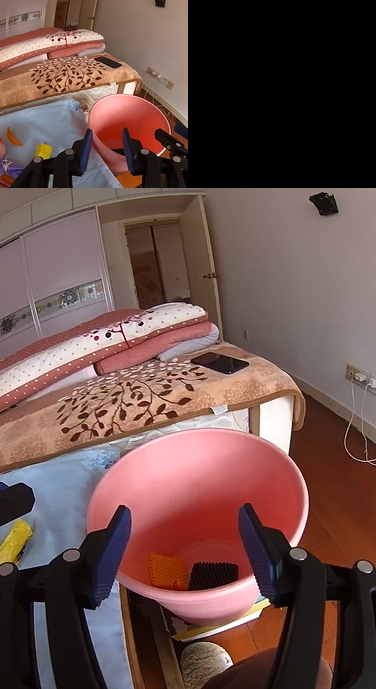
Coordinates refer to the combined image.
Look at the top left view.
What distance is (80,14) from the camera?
262.7cm

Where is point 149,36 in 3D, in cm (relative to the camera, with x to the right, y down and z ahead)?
(68.9, -78.3, 114.5)

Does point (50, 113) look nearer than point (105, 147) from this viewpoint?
No

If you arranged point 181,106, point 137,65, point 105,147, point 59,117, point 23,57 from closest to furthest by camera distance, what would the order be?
point 105,147, point 59,117, point 23,57, point 181,106, point 137,65

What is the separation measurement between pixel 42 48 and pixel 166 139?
0.623 m

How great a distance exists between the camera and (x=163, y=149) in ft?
0.584

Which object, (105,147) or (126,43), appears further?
(126,43)

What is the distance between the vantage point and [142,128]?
1.126ft

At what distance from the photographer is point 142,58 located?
134.9 cm

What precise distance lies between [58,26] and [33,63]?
3088 mm

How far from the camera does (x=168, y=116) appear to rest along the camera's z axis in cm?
98.6

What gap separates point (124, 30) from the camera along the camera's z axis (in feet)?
4.923

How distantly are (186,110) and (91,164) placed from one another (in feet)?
4.101

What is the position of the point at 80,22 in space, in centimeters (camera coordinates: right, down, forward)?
(-44.3, -210.2, 266.1)

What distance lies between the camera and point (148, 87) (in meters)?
1.333

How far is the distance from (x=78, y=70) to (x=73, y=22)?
10.893 feet

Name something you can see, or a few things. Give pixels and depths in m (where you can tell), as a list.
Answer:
- yellow wrapper (44, 151): 0.179 m
- black phone (108, 62): 0.590 m
- black foam net (119, 150)
- folded quilt (27, 52): 0.470 m
- light blue sheet (50, 121): 0.267 m
- leaf-patterned blanket (53, 82): 0.417 m

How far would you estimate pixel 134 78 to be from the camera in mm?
549
